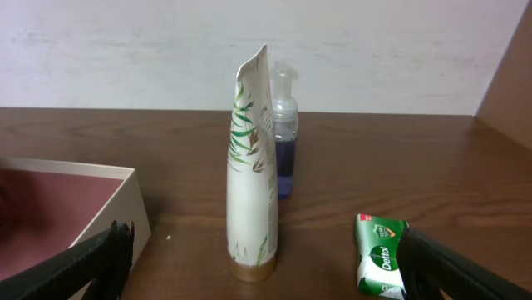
From the gripper camera's point of view, where exactly is the green Dettol soap? Please answer with x, y, z in centimetres using the axes x right, y down, z forward.
Answer:
(12.5, 8.8, 29.0)
What are the coordinates, in centimetres, of the white leaf-printed tube in a camera-centered frame with axes x right, y down, z forward?
Answer:
(-0.8, 1.7, 20.1)
